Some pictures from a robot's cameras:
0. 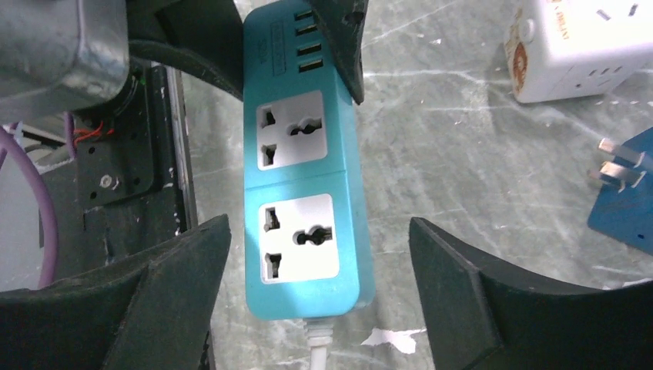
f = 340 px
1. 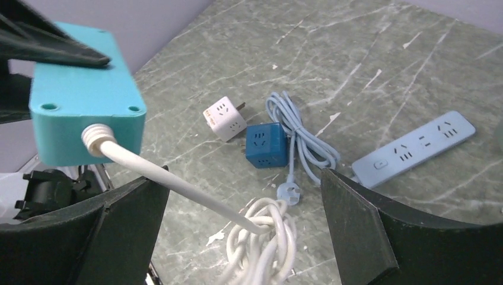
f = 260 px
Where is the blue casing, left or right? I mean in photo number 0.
Right.
